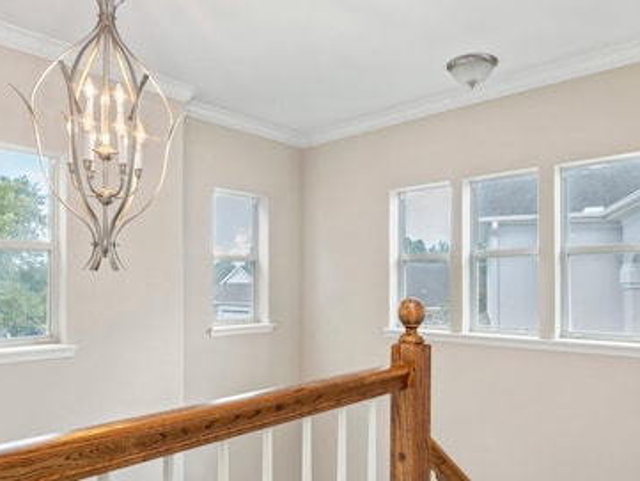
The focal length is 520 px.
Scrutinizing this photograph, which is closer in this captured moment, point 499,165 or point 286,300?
point 499,165

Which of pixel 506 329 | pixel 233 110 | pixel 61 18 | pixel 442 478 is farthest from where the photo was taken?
pixel 233 110

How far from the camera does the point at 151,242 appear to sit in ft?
10.8

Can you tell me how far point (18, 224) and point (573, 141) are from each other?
10.1 feet

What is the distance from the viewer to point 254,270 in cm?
426

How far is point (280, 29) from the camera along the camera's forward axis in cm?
274

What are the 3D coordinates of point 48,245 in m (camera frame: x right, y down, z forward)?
(-1.46, 0.04, 2.94)

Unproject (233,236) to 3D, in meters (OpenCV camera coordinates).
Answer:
(-0.66, -0.01, 4.11)

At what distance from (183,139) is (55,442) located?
3.13 m

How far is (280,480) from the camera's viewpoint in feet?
13.2

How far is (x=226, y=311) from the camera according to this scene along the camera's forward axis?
4.00 m

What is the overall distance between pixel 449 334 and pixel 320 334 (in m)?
1.23

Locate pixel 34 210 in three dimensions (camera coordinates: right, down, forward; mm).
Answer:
(-1522, -147, 2936)

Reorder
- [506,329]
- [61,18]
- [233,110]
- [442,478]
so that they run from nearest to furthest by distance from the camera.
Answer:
[442,478] → [61,18] → [506,329] → [233,110]

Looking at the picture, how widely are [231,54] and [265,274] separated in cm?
178

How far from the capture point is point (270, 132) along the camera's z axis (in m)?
4.26

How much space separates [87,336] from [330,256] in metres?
1.94

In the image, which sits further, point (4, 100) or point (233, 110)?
point (233, 110)

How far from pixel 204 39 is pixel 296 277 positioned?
2116 millimetres

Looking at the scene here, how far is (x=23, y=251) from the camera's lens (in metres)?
2.87

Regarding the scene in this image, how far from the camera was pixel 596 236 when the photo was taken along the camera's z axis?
9.49 feet

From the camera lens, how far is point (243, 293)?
163 inches

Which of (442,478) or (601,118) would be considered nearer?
(442,478)
